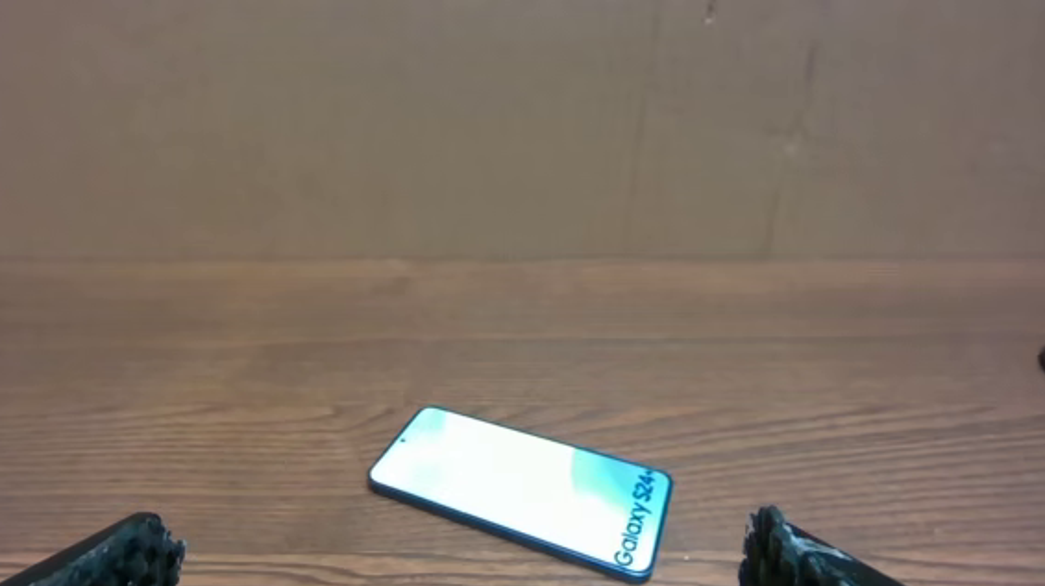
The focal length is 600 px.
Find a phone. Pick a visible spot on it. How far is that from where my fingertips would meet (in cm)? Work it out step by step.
Where the fingertips would meet: at (460, 546), depth ≈ 9.5 cm
Phone: at (577, 501), depth ≈ 31.6 cm
Ahead = object depth - fingertip depth = 31.6 - 9.5 = 22.1 cm
Right of the fingertips ≈ 6.0 cm
Down from the fingertips ≈ 5.5 cm
Total distance = sqrt(ahead^2 + right^2 + down^2) = sqrt(22.1^2 + 6.0^2 + 5.5^2) = 23.6 cm
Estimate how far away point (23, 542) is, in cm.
30.9
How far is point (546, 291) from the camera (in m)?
0.554
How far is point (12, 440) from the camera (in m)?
0.379
